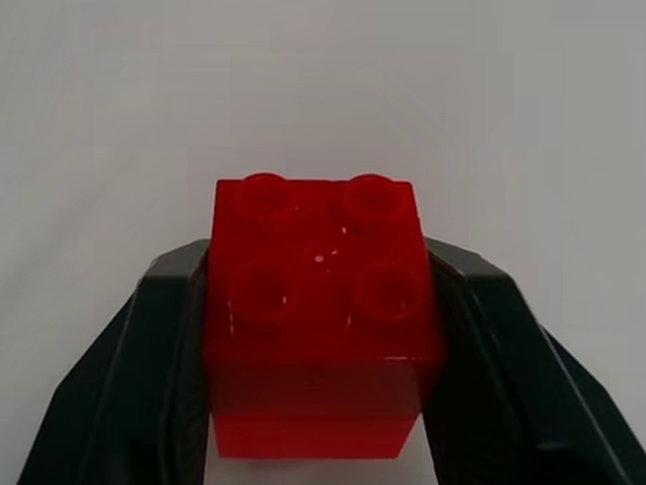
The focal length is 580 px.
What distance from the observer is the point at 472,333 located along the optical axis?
0.07 metres

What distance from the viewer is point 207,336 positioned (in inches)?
2.93

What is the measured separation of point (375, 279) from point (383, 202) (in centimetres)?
1.4

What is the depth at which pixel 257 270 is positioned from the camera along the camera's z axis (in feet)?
0.25

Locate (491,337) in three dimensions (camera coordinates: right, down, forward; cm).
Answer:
(1.9, 1.1, 6.6)

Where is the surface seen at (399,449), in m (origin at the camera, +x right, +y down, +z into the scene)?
(0.012, 0.033, 0.096)

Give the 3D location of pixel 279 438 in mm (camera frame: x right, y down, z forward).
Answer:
(-7, 31, 92)

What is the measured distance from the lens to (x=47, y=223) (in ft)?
0.48

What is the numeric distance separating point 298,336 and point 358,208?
22 millimetres

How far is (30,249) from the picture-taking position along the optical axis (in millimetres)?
141

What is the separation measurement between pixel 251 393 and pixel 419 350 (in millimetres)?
24

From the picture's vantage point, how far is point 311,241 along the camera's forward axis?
0.08m

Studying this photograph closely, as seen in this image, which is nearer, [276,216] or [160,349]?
[160,349]

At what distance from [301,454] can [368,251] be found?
1.45 inches

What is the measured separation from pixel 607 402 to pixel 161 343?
0.05m

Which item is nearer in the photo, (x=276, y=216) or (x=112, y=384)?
(x=112, y=384)

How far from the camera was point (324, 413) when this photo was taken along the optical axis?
86mm

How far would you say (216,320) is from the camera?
0.248ft

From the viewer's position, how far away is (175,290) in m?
0.07
